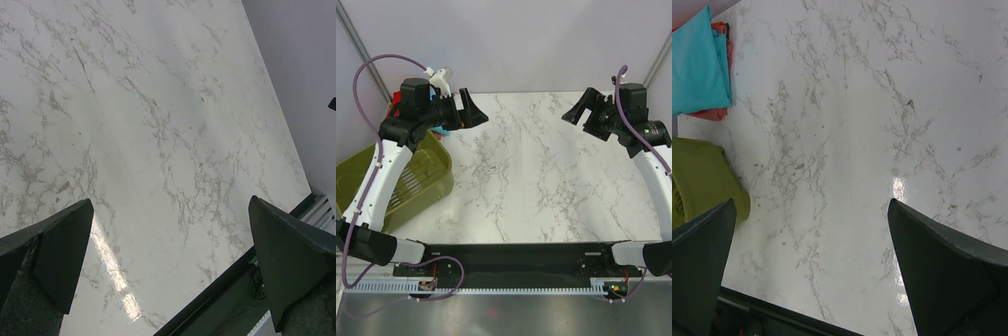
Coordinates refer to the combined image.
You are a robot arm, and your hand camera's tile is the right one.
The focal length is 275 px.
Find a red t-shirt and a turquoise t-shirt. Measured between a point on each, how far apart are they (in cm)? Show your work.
Red t-shirt: pixel (709, 113), depth ~ 67.4 cm
Turquoise t-shirt: pixel (692, 63), depth ~ 64.3 cm
Gap in the image plane ~ 11.6 cm
Depth gap = 67.4 - 64.3 = 3.1 cm
Distance = sqrt(gap in the image plane**2 + depth gap**2) = sqrt(11.6**2 + 3.1**2) = 12.0 cm
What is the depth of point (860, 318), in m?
0.474
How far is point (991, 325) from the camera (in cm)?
6.6
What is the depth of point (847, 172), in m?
0.484
